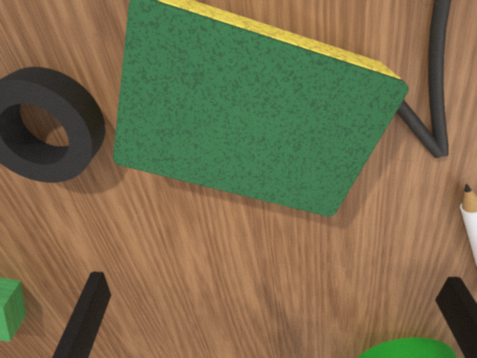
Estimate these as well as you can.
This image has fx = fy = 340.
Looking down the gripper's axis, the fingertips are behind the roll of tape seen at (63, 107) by 0.08 meters.
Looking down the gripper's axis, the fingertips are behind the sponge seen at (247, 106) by 0.07 meters.
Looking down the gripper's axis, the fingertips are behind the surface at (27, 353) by 0.09 meters.
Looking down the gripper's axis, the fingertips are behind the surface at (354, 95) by 0.07 meters.
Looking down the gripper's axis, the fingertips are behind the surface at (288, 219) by 0.09 meters.
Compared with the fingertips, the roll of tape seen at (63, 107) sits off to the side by 0.09 meters left.
